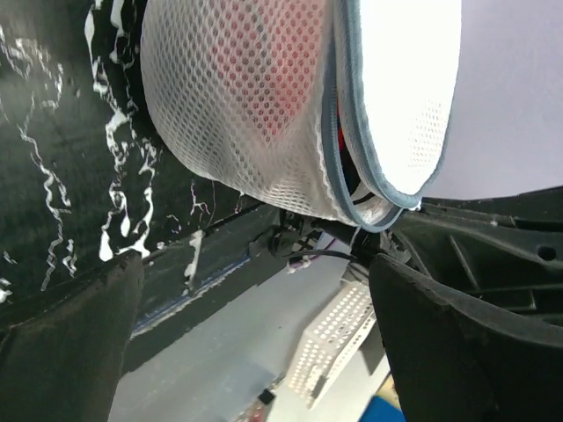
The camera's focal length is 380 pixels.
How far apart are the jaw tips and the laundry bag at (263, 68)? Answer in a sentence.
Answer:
The Euclidean distance from the gripper fingertips to the laundry bag is 7.3 centimeters.
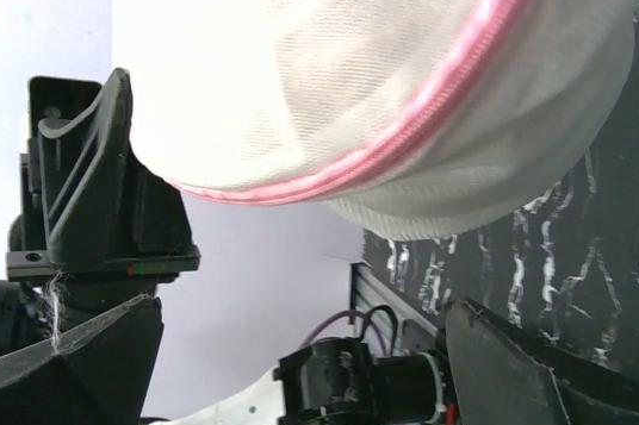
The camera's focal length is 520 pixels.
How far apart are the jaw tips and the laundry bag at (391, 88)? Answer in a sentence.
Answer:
The Euclidean distance from the gripper fingertips to the laundry bag at (391, 88) is 7.0 centimeters.
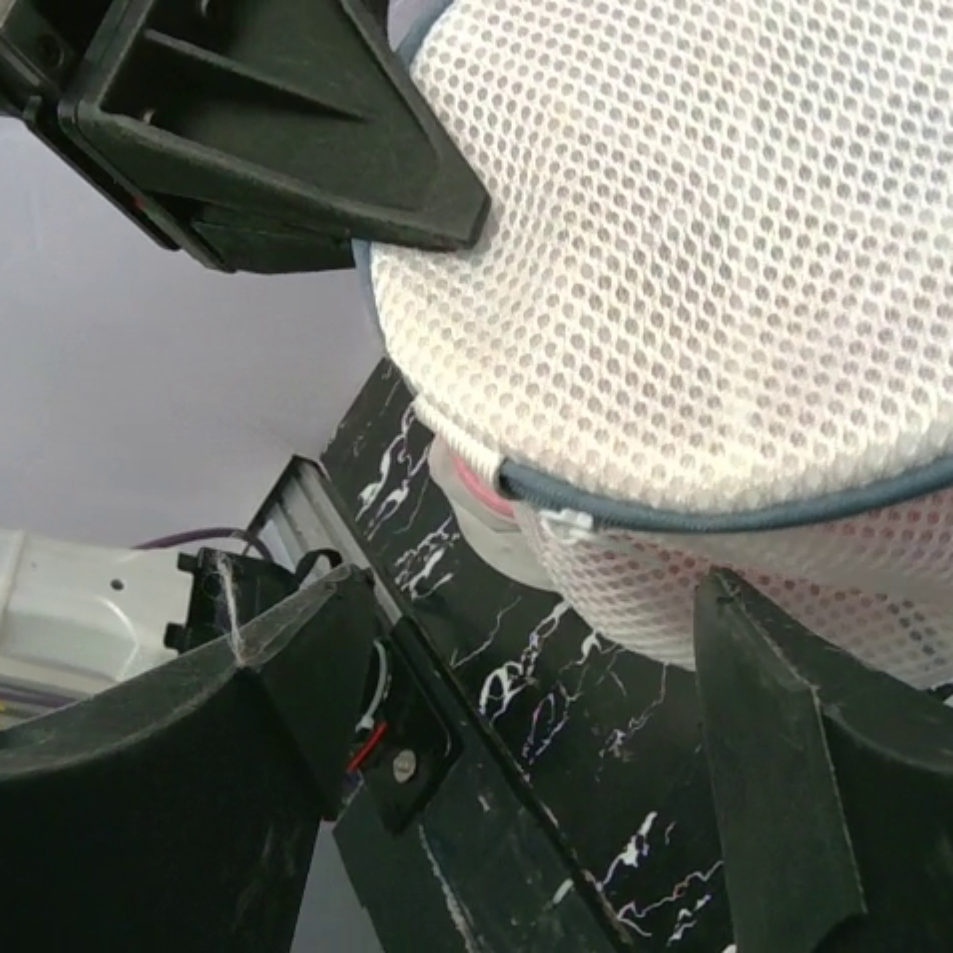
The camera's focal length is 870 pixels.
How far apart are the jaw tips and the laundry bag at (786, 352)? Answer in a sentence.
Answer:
The Euclidean distance from the gripper fingertips to the laundry bag is 5.9 centimeters.
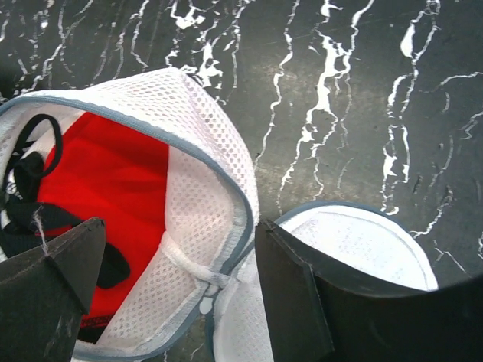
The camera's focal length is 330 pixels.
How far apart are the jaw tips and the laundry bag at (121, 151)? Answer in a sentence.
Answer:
The Euclidean distance from the gripper fingertips to the laundry bag at (121, 151) is 7.8 centimeters.
